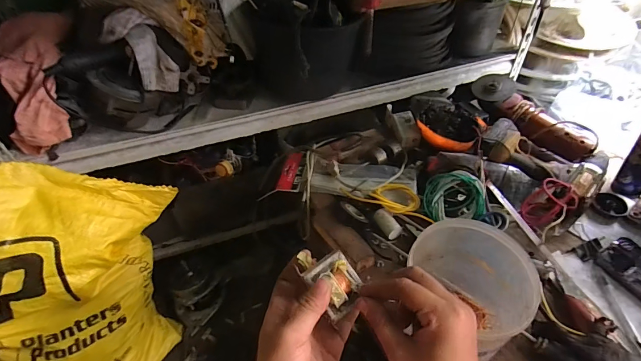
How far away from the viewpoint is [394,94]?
2.703ft

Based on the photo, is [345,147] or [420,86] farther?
[420,86]

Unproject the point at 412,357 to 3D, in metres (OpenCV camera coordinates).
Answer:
(0.067, 0.128, 0.248)

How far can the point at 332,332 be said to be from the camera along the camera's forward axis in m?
0.314

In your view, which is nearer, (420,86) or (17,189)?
(17,189)

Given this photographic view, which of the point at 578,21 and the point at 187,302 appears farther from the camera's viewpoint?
the point at 578,21

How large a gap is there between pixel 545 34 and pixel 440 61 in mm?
307

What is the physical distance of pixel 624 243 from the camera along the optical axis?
560 mm

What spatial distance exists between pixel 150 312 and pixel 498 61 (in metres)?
1.055

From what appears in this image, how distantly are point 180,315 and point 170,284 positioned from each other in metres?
0.081

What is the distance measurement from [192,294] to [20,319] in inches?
12.39

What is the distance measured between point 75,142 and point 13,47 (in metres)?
0.255

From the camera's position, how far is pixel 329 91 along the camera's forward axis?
78.5 cm

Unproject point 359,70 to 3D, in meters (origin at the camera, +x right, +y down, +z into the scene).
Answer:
(0.090, -0.250, 0.778)

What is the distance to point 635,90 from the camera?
34.48 inches

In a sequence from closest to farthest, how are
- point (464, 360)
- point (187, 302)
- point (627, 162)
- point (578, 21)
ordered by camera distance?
point (464, 360), point (627, 162), point (187, 302), point (578, 21)

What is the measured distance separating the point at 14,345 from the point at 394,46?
92.9 cm

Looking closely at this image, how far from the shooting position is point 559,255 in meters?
0.558

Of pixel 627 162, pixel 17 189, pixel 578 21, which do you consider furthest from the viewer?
pixel 578 21

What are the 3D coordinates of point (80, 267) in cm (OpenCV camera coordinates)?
(-38.8, 14.0, 55.4)

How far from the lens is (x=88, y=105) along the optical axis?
67.7 cm

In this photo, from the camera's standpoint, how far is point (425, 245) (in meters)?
0.423

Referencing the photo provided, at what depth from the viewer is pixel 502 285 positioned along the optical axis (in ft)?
1.405
